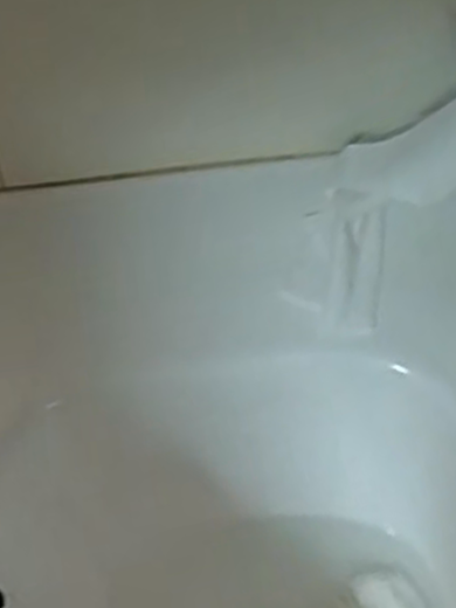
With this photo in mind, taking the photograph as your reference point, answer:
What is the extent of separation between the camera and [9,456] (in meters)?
0.527

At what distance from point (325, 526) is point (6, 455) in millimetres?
201

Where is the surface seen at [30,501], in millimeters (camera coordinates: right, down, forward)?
(-111, 111, 529)

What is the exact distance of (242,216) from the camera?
57.9 centimetres

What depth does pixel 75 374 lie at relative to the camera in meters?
0.541

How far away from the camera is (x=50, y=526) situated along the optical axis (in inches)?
20.97

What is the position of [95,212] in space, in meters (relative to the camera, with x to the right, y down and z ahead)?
(-0.084, -0.058, 0.584)

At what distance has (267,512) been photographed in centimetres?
58.1

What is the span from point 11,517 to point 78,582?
0.054 meters

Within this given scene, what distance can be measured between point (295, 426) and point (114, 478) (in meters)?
0.113

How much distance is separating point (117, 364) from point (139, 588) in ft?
0.428

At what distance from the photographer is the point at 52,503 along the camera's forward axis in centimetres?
53.4

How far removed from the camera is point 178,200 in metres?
0.588

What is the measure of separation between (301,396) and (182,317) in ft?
0.284

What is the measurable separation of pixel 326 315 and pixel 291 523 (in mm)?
134

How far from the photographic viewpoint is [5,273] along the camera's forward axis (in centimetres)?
56.2

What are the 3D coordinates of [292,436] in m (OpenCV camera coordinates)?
(0.040, 0.081, 0.572)

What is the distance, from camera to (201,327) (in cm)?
55.6
